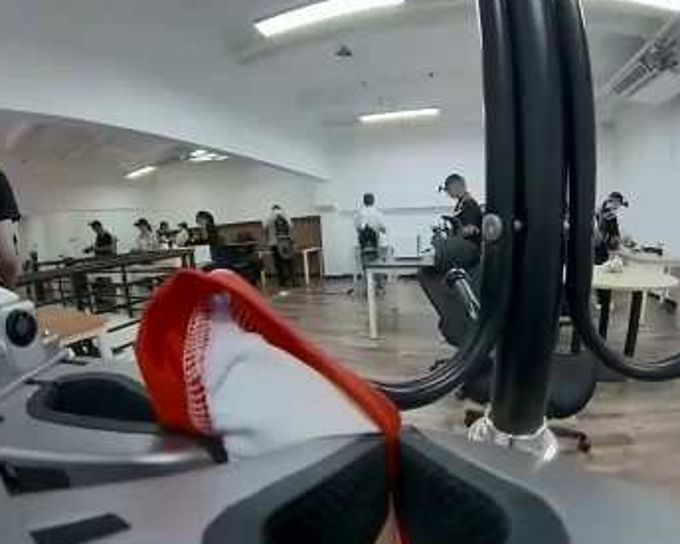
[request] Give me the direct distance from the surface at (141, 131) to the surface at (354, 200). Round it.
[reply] It's about 3.8m.
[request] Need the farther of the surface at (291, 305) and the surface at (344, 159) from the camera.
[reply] The surface at (344, 159), it's more distant.
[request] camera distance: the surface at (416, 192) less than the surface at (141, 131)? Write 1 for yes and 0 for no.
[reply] 0
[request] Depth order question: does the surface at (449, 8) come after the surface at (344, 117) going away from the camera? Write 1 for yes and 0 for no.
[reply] 0
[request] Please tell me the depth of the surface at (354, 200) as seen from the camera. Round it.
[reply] The surface at (354, 200) sits about 5.6m away.
